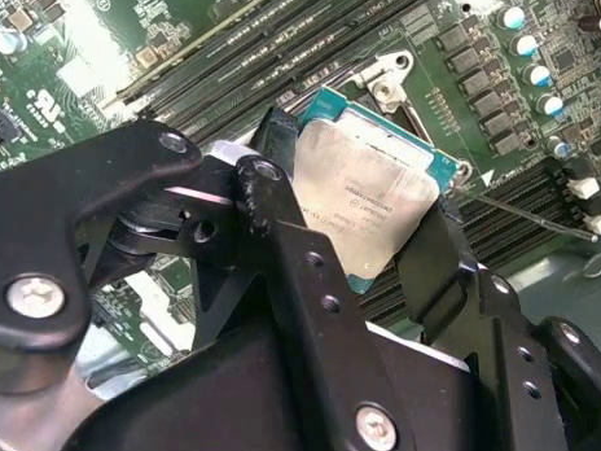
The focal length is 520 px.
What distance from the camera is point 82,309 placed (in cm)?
6.5

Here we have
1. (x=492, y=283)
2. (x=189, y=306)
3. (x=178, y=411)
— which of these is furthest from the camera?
(x=189, y=306)

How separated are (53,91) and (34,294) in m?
0.181

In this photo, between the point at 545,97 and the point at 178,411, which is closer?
the point at 178,411

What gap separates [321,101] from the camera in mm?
136

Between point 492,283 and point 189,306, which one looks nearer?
point 492,283

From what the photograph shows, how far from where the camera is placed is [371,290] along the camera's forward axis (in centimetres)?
25.3

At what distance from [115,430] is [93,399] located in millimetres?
10

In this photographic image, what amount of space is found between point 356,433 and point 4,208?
56 mm

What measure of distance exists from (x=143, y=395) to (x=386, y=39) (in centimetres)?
18.1

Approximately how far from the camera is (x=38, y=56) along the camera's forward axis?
0.689ft

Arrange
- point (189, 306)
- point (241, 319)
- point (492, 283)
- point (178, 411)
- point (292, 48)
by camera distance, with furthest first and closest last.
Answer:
point (189, 306), point (292, 48), point (492, 283), point (241, 319), point (178, 411)

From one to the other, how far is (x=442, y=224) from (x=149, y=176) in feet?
0.268

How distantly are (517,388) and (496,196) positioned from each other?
0.528 feet

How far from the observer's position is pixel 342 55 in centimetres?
20.6

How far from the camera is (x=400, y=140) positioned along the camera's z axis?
0.140 metres

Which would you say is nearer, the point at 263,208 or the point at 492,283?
the point at 263,208

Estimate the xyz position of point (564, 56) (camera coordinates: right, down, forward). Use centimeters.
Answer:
(11.0, -7.1, 20.7)

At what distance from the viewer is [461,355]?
4.14 inches

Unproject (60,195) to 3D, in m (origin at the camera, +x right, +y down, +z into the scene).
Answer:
(-0.037, -0.005, 0.079)

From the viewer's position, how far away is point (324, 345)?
7.2 cm

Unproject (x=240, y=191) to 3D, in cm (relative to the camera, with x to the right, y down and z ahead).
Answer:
(-1.2, -0.7, 10.7)

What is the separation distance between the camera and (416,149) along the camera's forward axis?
0.141m
